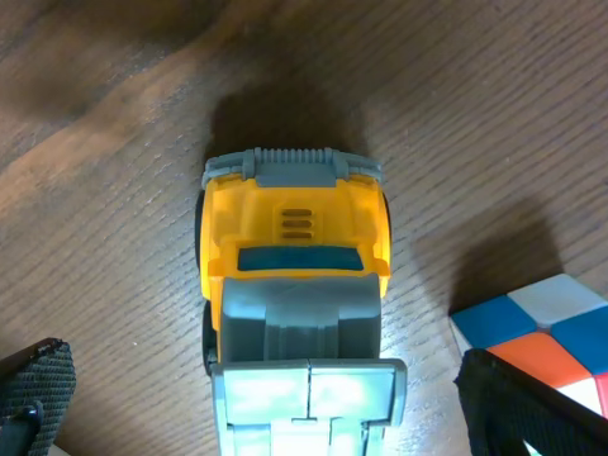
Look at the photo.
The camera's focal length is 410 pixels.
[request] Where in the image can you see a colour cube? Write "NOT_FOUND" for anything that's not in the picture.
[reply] 570,342
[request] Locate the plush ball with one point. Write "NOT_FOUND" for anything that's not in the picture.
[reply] NOT_FOUND
